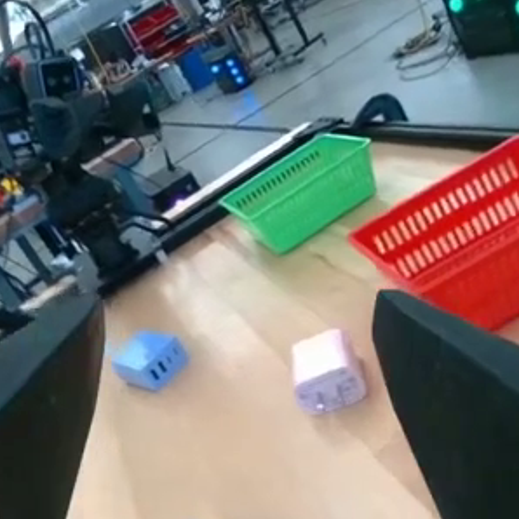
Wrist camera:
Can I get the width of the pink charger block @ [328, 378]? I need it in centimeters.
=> Approximately 4.1 centimeters.
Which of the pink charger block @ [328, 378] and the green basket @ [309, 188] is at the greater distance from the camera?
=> The green basket lies farther out.
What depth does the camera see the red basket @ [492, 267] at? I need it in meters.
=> 0.318 meters, roughly.
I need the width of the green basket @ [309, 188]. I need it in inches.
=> The green basket @ [309, 188]: about 5.8 inches.
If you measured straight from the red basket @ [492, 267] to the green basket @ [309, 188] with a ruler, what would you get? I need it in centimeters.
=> It's about 27.1 centimeters.
